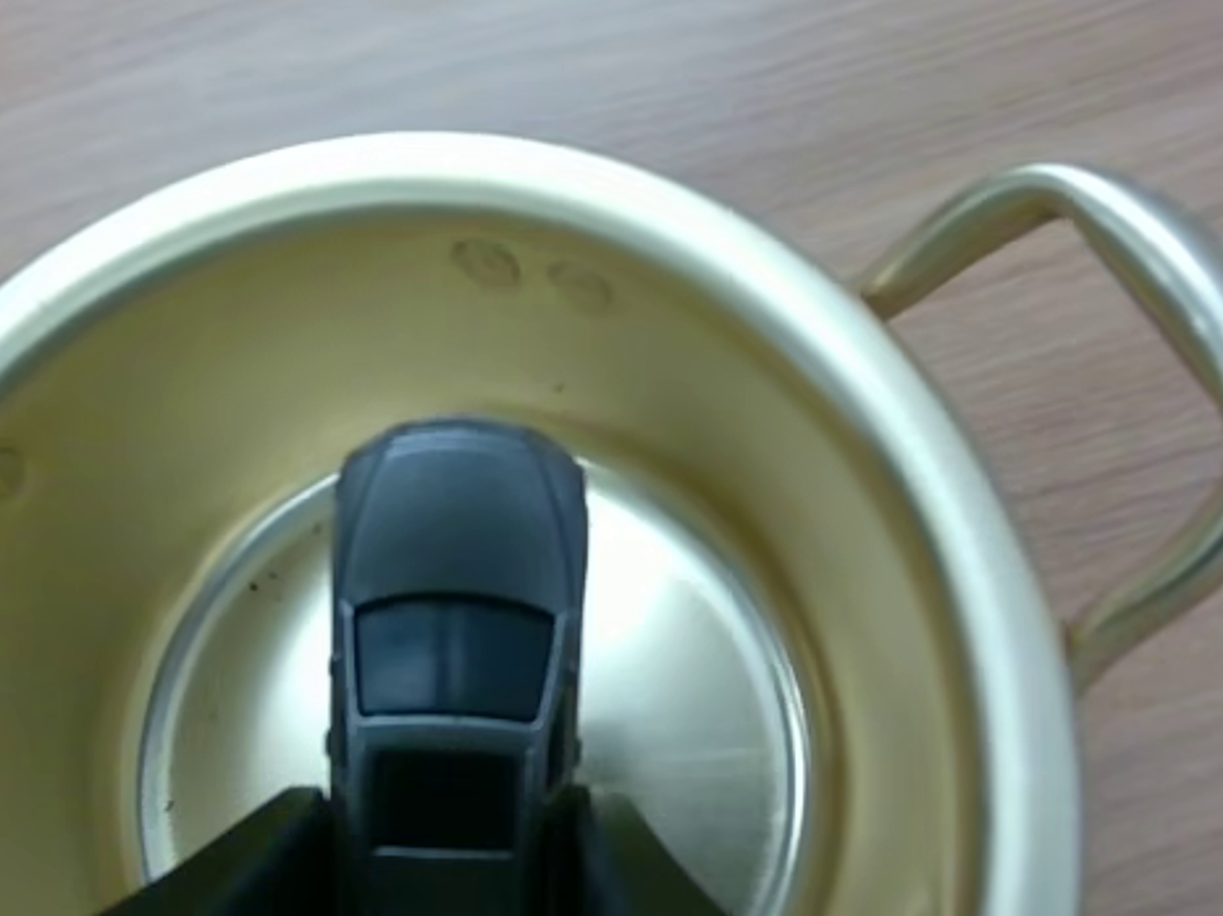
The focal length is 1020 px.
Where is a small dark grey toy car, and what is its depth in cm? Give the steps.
Pixel: (457, 696)
Opposite edges: (332, 726), (576, 734)
Size in pixels = √((576 - 332)² + (734 - 726)²) = 244 px
True size ≈ 2.4 cm
Depth = focal length × true size / size in pixels = 1020 × 2.4 / 244 = 10.0 cm
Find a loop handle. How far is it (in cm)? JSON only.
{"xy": [1190, 410], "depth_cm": 18.2}
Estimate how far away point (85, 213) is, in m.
0.222
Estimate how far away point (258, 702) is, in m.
0.176
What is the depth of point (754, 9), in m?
0.214
